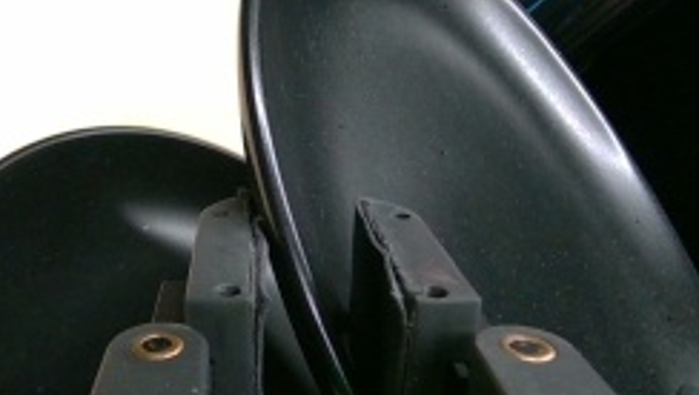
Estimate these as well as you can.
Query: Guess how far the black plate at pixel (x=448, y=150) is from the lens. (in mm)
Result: Maybe 206mm.
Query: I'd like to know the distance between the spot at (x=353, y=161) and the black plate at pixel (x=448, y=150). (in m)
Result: It comes to 0.048m.
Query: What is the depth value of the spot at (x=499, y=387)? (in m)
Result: Maybe 0.065m.
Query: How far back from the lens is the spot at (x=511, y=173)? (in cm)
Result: 22.4cm.
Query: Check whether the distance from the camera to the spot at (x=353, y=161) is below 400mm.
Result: yes
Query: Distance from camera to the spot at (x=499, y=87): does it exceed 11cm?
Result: yes
